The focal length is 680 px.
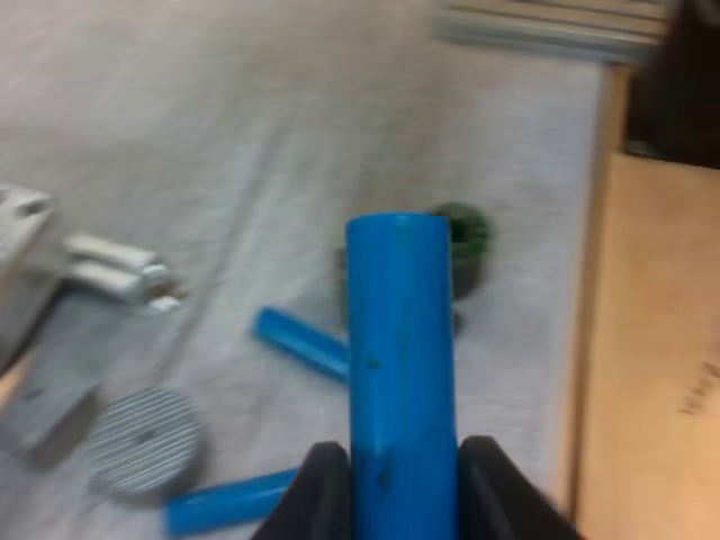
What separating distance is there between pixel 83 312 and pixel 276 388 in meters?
0.119

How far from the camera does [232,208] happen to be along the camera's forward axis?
0.420 metres

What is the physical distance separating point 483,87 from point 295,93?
13.0 centimetres

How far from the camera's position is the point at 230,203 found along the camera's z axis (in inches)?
16.63

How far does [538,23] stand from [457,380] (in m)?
0.281

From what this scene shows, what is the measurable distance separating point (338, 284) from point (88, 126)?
21.1 cm

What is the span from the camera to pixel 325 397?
351 mm

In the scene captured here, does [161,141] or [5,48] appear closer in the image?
[161,141]

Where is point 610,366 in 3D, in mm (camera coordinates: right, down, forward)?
(123, 44, 359)

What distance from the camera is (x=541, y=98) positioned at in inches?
18.53

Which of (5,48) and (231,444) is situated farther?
(5,48)

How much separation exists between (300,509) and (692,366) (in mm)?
333

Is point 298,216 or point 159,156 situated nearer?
point 298,216

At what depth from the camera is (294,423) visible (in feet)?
1.128

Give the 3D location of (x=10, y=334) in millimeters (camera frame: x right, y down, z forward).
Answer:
(-179, 26, 341)

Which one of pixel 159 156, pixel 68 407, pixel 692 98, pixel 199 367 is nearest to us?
pixel 68 407

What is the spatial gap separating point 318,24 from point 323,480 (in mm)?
488

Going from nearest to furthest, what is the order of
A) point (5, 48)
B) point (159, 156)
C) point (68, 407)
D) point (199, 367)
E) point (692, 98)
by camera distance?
point (68, 407) < point (199, 367) < point (692, 98) < point (159, 156) < point (5, 48)

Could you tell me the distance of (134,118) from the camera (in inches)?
18.24

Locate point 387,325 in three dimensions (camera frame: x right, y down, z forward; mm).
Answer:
(2, 6, 93)

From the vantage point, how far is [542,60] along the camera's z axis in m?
0.491

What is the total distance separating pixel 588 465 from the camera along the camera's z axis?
0.330m

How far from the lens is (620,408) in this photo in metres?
0.346
